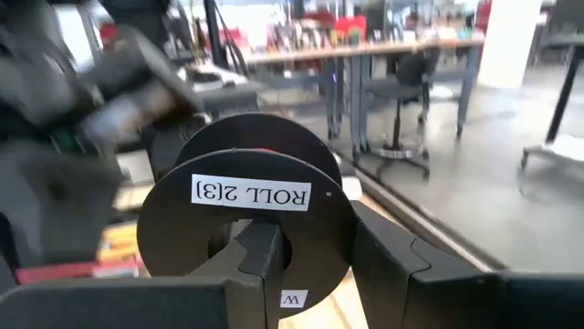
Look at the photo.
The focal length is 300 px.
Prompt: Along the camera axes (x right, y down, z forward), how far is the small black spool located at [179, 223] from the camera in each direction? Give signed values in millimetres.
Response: (-34, 18, 90)

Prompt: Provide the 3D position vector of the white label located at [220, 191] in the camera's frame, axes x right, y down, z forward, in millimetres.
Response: (-20, 8, 86)

